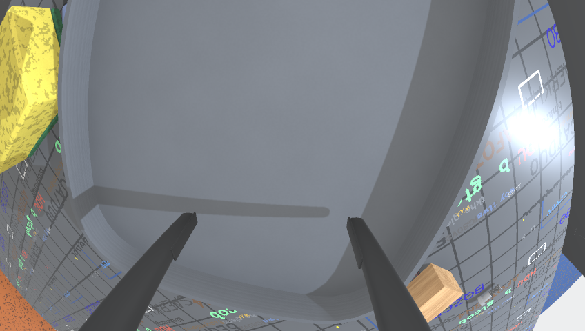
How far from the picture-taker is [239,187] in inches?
4.05

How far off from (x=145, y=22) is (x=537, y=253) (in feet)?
1.013

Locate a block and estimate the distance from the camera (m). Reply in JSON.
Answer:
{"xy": [434, 291], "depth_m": 0.109}

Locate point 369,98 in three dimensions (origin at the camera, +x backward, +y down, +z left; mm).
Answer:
(-87, -25, -29)

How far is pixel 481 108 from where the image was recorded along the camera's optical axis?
0.074 metres

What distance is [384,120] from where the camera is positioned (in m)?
0.090

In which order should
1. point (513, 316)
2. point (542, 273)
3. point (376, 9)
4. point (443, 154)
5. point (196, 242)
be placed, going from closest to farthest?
point (376, 9) → point (443, 154) → point (196, 242) → point (542, 273) → point (513, 316)

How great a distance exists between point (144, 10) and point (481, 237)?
21.3cm

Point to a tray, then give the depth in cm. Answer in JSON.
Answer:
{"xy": [276, 137], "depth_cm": 9.4}

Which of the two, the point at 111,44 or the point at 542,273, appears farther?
the point at 542,273

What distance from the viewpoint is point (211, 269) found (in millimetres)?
123

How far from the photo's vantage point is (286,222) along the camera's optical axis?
4.29 inches

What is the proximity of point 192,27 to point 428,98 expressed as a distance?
96 mm

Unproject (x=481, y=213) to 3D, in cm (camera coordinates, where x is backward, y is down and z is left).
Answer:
(-11.0, 2.7, -10.8)

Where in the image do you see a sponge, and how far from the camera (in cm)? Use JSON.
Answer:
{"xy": [37, 83], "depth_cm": 5.9}

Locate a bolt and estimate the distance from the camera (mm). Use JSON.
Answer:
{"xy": [488, 295], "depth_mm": 135}

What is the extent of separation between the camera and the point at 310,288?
12.7cm

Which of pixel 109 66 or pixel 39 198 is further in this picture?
pixel 39 198

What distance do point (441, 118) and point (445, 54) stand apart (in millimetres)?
27

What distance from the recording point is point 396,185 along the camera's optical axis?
3.97 inches

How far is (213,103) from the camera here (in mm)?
89
